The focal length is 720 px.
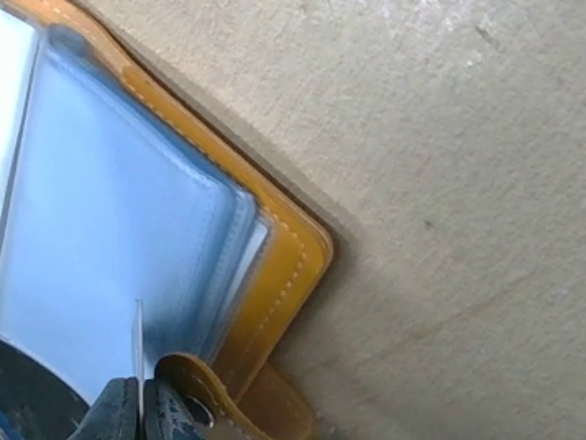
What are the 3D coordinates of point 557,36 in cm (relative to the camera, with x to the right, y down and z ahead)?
(3.5, -2.4, 10.7)

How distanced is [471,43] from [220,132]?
0.172 ft

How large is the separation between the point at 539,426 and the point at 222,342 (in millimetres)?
60

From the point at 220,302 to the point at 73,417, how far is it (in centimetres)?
10.1

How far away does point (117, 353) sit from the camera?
163mm

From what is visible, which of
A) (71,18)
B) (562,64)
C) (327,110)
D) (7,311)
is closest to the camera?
(562,64)

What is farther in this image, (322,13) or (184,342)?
(184,342)

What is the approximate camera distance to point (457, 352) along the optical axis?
132mm

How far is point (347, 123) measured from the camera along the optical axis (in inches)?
5.09

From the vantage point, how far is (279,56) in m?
0.13

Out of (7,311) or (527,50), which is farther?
(7,311)

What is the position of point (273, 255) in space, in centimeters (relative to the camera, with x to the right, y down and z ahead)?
(-0.4, 0.7, 13.8)

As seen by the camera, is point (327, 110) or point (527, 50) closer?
point (527, 50)

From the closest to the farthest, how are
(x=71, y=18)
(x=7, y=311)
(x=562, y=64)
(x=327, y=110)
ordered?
(x=562, y=64), (x=327, y=110), (x=71, y=18), (x=7, y=311)

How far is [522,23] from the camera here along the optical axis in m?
0.11

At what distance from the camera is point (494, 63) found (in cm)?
11.2

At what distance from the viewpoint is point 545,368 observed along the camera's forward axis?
0.12 metres

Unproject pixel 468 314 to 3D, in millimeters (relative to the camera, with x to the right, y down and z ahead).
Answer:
(29, 16, 128)

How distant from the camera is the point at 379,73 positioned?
0.12 m

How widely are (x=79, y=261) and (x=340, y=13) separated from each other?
0.08 meters

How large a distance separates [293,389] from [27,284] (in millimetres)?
76

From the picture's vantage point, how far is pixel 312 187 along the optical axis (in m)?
0.14
